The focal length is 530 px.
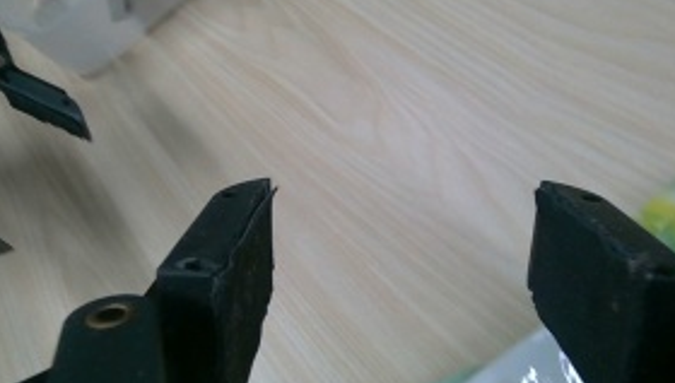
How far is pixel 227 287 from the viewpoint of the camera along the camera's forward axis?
0.234 feet

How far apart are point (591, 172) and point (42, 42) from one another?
1.072ft

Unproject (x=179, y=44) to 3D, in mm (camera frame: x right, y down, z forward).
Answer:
(-108, -101, 360)

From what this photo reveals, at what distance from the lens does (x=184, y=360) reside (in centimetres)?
7.1

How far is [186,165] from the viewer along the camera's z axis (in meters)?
0.306

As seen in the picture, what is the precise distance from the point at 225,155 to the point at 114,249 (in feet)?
0.261

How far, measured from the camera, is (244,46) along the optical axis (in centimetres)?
34.0

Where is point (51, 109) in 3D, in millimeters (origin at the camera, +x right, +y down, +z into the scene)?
(-129, -37, 238)

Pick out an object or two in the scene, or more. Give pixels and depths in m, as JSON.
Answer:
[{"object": "table", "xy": [444, 44], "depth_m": 0.292}]

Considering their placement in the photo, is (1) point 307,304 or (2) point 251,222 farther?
(1) point 307,304

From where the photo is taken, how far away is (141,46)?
370mm

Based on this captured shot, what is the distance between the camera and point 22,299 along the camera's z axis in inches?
11.61

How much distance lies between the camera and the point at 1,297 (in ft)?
0.984

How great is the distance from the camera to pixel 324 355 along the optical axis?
23.1cm

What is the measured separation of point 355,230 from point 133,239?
0.416ft

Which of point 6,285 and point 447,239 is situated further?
point 6,285

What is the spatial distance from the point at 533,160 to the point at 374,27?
13.0cm

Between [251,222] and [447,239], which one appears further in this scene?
[447,239]
